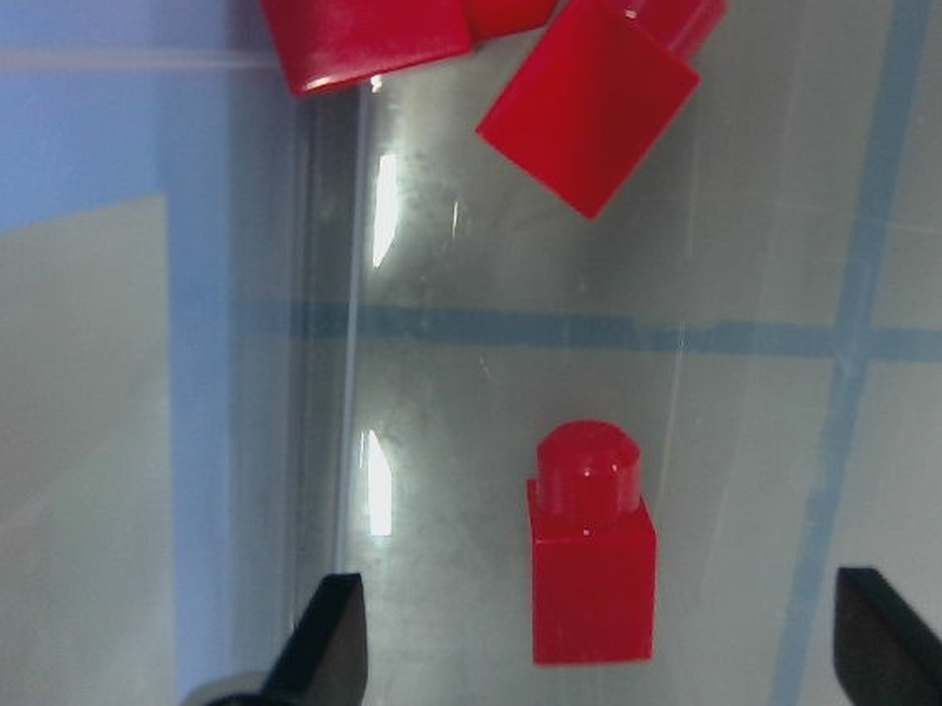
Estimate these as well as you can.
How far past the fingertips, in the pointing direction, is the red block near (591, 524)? about 0.029 meters
